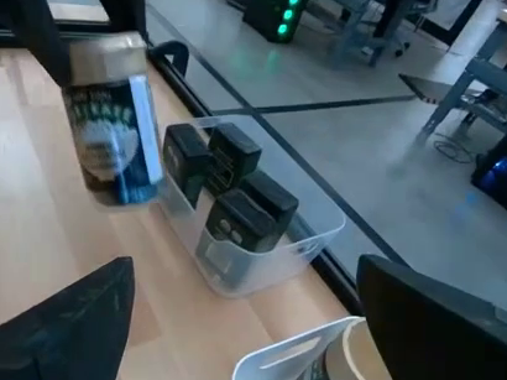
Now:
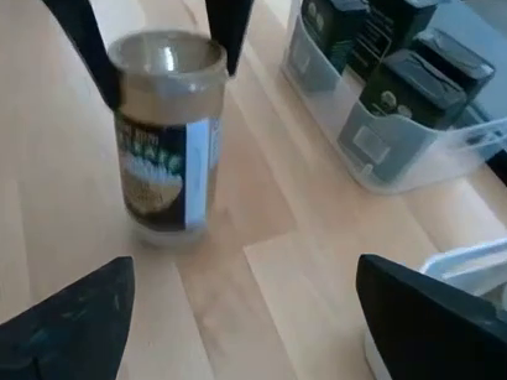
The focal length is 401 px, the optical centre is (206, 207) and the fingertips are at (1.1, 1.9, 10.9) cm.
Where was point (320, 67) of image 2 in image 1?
[177, 196]
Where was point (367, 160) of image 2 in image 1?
[217, 270]
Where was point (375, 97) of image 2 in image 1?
[216, 222]
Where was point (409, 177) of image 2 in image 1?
[250, 283]
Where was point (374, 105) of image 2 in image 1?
[216, 229]
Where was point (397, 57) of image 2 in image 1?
[230, 194]
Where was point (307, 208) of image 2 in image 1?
[169, 314]
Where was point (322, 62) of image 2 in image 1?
[178, 193]
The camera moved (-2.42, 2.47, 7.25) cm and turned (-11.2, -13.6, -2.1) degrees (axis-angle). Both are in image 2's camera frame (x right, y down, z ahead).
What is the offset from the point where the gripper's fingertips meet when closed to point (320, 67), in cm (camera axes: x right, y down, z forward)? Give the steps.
In image 1: (177, 196)
Lens distortion: small
Corrected for the turn = (177, 196) rotated by (11.2, 13.6, 2.1) degrees = (276, 116)
Shift in y = 116 - 67 = 49 px
Pixels from centre = 116 - 207 = -91 px
Depth = (focal length * move down - pixels from centre * move ahead) / shift = (401 * 2.47 - (-91) * 7.25) / 49 = (990.47 - (-659.75)) / 49 = 1650.22 / 49 = 33.7 cm
Right of the camera = (x - centre x) * depth / focal length = (320 - 206) * 33.7 / 401 = 9.6 cm
Down from the camera = (y - centre y) * depth / focal length = (67 - 207) * 33.7 / 401 = -11.8 cm
Offset = (right, down, depth) - fingertips = (9.6, -11.8, 33.7) - (1.1, 1.9, 10.9) = (8.5, -13.7, 22.8) cm
Between the fingers? no
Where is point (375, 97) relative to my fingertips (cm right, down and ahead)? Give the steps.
In image 1: (216, 222)
Lens distortion: small
Corrected for the turn = (216, 222) rotated by (11.2, 13.6, 2.1) degrees = (316, 144)
Shift in x = 316 - 375 = -59 px
Pixels from centre = 316 - 206 = 110 px
Depth = (focal length * move right - pixels from centre * move ahead) / shift = (401 * (-2.42) - 110 * 7.25) / (-59) = (-970.42 - 797.5) / (-59) = -1767.92 / (-59) = 30.0 cm
Right of the camera = (x - centre x) * depth / focal length = (375 - 206) * 30.0 / 401 = 12.6 cm
Down from the camera = (y - centre y) * depth / focal length = (97 - 207) * 30.0 / 401 = -8.2 cm
Offset = (right, down, depth) - fingertips = (12.6, -8.2, 30.0) - (1.1, 1.9, 10.9) = (11.5, -10.1, 19.1) cm
Between the fingers? no
